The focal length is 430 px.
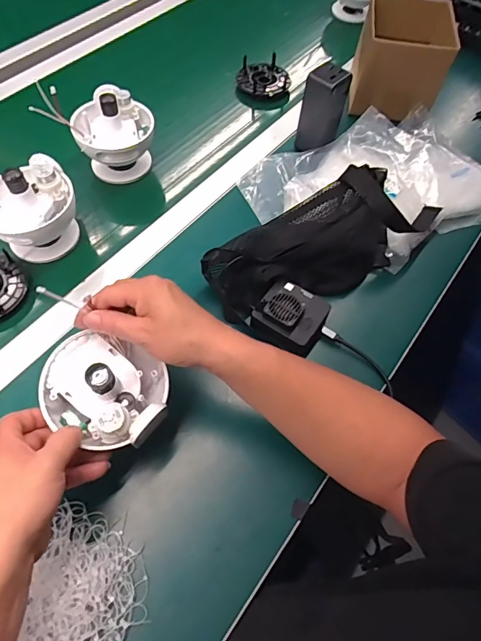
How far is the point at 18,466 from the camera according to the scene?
330mm

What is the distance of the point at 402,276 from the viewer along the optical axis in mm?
595

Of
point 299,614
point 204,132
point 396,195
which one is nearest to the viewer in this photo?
point 299,614

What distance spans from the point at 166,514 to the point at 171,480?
3.3cm

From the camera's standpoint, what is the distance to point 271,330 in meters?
0.519

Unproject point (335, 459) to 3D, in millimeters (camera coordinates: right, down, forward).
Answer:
(86, 125, 390)

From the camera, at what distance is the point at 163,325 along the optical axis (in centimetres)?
37.3

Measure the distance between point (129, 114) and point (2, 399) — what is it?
1.408ft

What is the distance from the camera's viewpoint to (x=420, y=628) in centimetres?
24.6

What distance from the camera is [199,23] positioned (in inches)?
38.07

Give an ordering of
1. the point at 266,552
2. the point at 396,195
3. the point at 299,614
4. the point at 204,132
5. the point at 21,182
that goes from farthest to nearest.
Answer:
the point at 204,132 > the point at 396,195 > the point at 21,182 > the point at 266,552 > the point at 299,614

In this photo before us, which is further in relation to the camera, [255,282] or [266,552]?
[255,282]

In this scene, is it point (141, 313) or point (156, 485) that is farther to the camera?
point (156, 485)

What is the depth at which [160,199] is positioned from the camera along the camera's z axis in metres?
0.712

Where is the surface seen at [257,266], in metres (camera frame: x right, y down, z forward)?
(0.021, -0.066, 0.531)

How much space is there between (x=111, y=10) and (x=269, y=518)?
40.81 inches

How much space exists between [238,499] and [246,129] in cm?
60.1

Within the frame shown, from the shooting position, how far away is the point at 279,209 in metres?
0.630

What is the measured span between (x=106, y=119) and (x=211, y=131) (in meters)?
0.225

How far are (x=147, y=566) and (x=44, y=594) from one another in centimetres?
9.0

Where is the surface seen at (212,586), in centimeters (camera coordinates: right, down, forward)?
(-2.7, 25.3, 41.3)

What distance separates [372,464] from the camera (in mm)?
373

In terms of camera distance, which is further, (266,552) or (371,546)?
(371,546)
